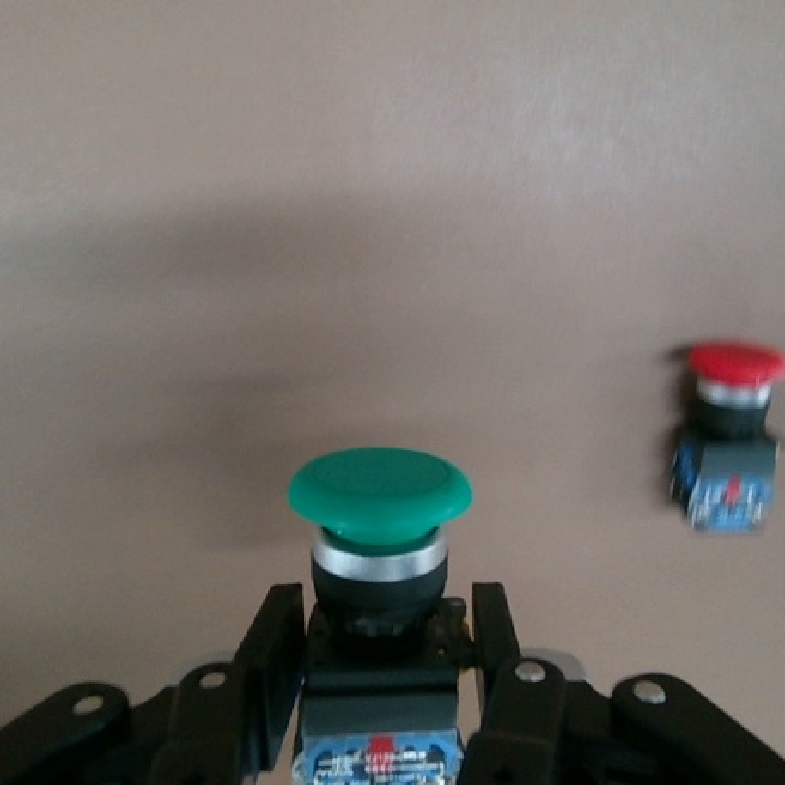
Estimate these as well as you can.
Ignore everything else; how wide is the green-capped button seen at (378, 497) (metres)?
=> Approximately 0.037m.
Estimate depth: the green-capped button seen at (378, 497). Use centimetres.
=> Approximately 13.2cm.
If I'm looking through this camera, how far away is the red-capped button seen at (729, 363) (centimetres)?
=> Approximately 27.1cm.
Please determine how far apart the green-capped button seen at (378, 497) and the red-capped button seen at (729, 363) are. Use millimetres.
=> Approximately 194mm.
